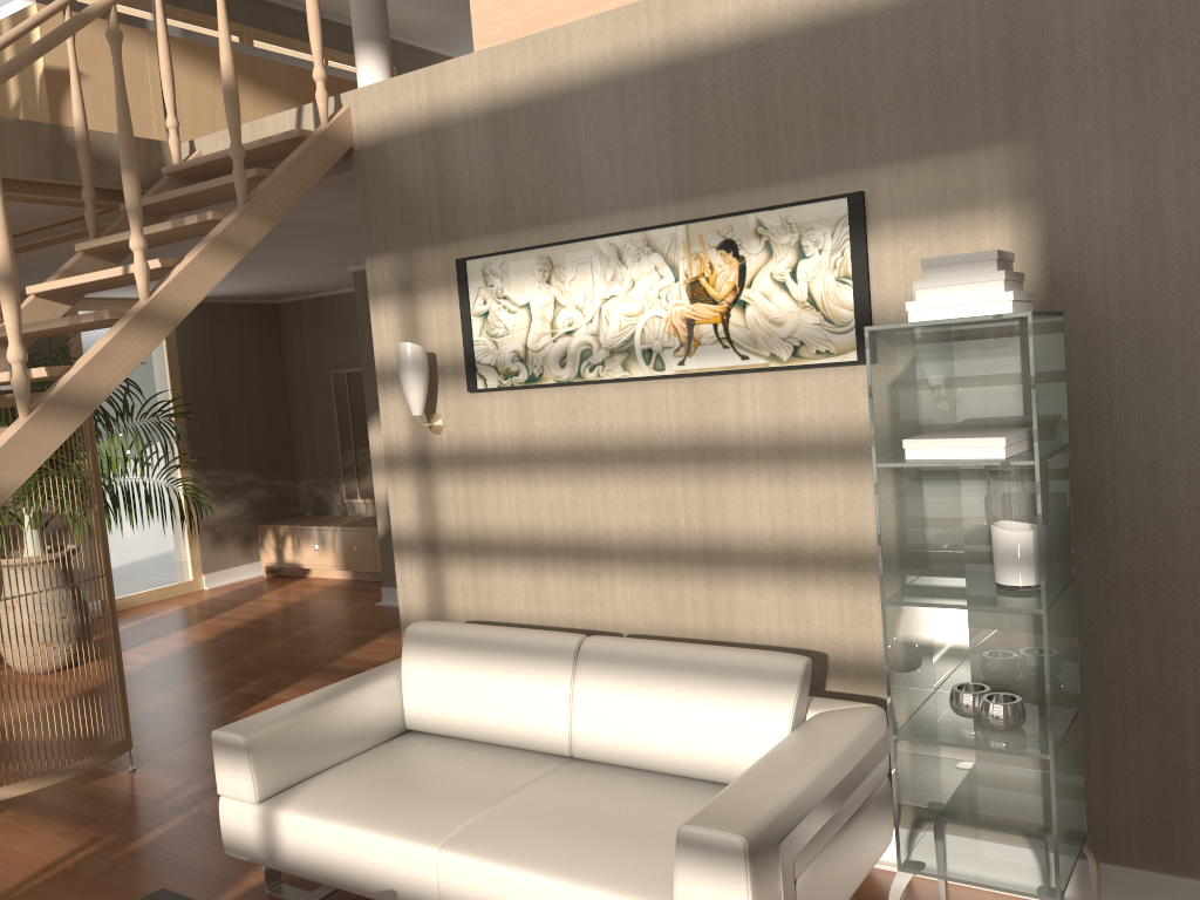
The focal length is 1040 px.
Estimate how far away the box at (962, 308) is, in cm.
239.0
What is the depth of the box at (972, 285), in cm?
238.9
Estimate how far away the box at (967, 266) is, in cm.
238.4
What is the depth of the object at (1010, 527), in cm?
242.3
